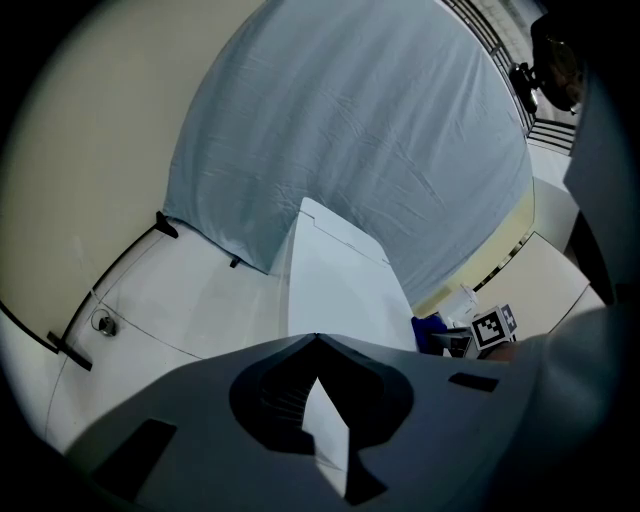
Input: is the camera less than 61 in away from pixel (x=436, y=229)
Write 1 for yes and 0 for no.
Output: 1
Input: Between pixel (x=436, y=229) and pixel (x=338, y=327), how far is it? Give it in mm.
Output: Approximately 839 mm
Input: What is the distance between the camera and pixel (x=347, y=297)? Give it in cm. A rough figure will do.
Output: Approximately 28 cm
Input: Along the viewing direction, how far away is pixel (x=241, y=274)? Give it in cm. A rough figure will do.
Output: Approximately 72 cm
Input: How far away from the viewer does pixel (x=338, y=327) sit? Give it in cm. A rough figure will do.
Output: Approximately 21 cm
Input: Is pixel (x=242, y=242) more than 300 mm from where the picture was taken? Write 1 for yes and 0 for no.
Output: 1
